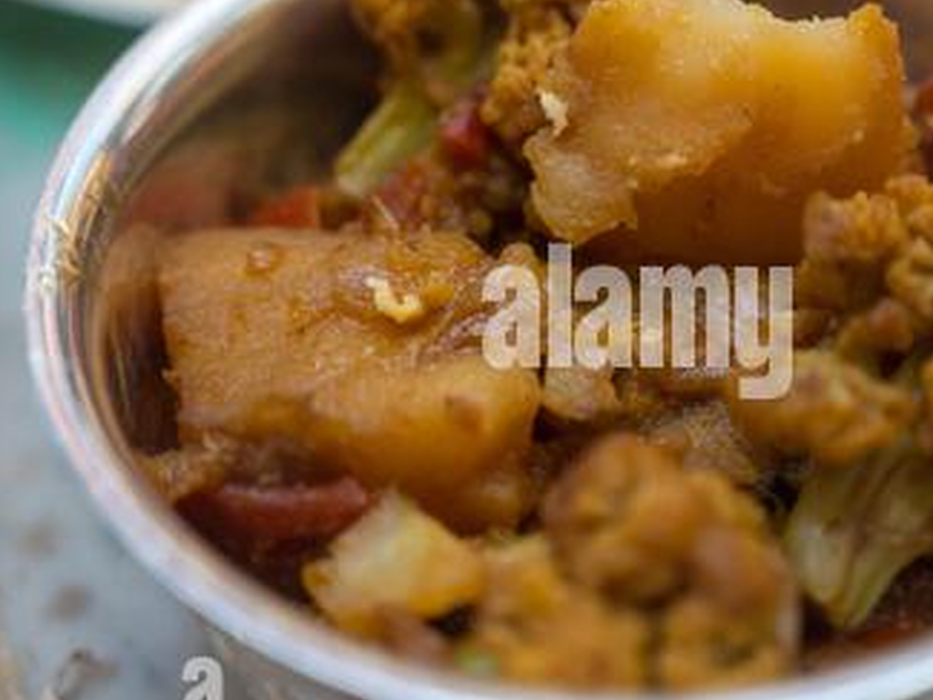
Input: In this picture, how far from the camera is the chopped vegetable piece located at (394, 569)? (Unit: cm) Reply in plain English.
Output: Close to 22 centimetres.
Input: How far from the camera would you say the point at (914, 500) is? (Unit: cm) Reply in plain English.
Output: I'd say 22 centimetres.
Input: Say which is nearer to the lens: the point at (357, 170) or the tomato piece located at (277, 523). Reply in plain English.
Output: I'd say the tomato piece located at (277, 523).
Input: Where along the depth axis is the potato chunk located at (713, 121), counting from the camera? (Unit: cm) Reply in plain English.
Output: Around 23 centimetres.
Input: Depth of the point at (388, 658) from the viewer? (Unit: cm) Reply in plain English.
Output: 21 centimetres or so.
